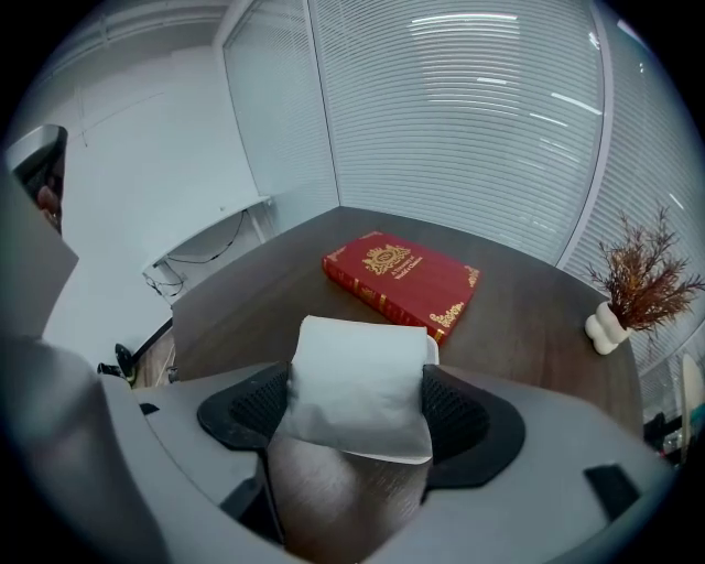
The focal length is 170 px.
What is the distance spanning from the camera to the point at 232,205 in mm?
1301

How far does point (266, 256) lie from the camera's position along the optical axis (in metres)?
0.49

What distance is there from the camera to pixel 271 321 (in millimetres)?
295

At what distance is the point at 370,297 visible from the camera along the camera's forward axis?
0.27m

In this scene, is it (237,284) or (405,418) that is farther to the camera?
(237,284)

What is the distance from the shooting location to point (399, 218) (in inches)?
23.15

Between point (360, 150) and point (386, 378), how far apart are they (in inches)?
33.28

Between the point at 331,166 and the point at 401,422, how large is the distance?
1.01 m

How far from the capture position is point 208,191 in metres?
1.10

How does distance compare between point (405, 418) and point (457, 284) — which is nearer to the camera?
point (405, 418)

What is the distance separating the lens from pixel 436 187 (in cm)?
54.4

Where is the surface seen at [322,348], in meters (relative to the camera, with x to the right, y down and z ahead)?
(-0.019, 0.039, 0.095)

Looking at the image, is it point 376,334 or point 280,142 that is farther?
point 280,142

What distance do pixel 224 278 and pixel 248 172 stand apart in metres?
1.45

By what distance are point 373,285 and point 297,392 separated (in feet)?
0.67

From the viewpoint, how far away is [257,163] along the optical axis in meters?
1.13

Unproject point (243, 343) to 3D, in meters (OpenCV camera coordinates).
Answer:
(-0.199, 0.109, 0.261)

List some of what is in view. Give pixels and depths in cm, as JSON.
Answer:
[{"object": "white tissues", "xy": [359, 381], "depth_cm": 8.4}]
